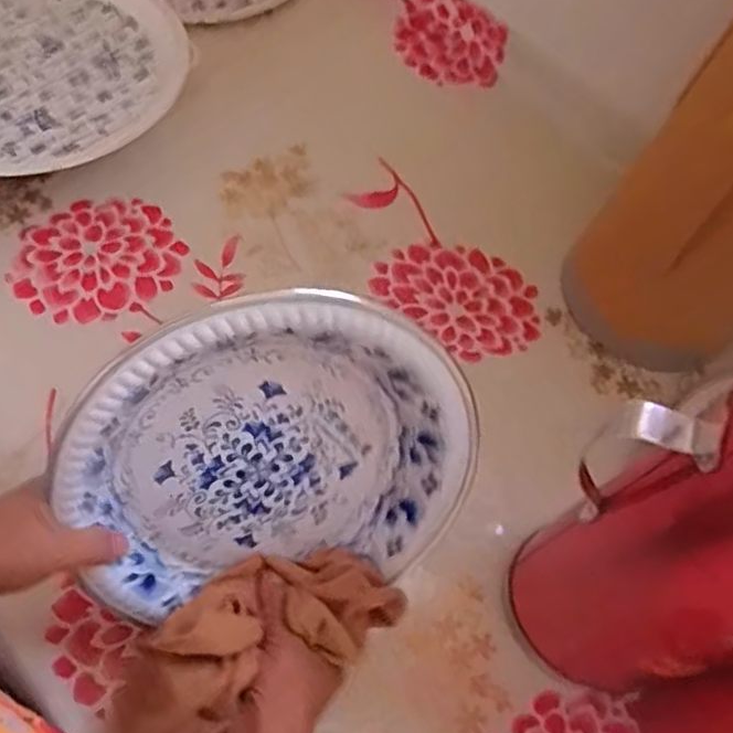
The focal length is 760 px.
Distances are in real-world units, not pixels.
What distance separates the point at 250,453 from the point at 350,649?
0.14 m

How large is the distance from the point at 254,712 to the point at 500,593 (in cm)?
23.0

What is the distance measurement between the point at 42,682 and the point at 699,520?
1.361 ft

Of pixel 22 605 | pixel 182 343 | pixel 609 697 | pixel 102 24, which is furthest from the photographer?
pixel 102 24

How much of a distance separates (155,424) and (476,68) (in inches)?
25.34

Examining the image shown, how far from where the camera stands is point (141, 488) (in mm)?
428

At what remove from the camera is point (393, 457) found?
0.48 m

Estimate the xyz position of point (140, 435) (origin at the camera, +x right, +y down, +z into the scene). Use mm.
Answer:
(-129, 40, 410)

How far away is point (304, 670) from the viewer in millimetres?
458

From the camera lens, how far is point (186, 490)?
1.446 ft

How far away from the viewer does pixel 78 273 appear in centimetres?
65.5

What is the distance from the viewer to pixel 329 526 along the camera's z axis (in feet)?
1.62

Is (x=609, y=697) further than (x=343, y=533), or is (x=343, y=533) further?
(x=609, y=697)

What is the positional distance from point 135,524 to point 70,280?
30.0 centimetres

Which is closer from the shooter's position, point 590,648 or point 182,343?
point 182,343

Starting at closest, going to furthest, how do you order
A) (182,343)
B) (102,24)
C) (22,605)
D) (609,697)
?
(182,343), (22,605), (609,697), (102,24)

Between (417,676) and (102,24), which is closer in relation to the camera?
(417,676)

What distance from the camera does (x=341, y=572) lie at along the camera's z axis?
0.47 m

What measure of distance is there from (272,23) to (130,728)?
746 millimetres

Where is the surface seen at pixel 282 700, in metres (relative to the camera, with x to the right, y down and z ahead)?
(-0.053, 0.202, 0.437)

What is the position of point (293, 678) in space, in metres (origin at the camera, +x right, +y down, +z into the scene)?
(-0.048, 0.194, 0.451)

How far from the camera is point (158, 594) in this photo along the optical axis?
1.483 ft

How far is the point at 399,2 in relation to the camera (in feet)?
3.10
